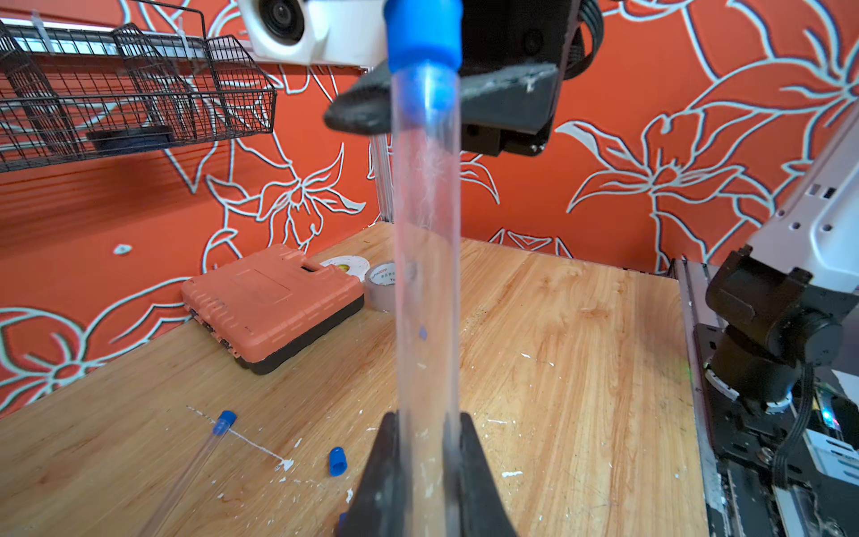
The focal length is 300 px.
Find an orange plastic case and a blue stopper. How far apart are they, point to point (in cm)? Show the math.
Orange plastic case: at (273, 299), depth ≈ 45.9 cm
Blue stopper: at (422, 23), depth ≈ 6.4 cm
Offset in the image plane ≈ 26.5 cm
Depth offset = 45.9 - 6.4 = 39.5 cm
Total distance = √(offset in the image plane² + depth offset²) = √(26.5² + 39.5²) = 47.6 cm
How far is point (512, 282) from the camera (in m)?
0.56
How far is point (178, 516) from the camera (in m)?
0.27
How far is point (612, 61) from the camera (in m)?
0.54
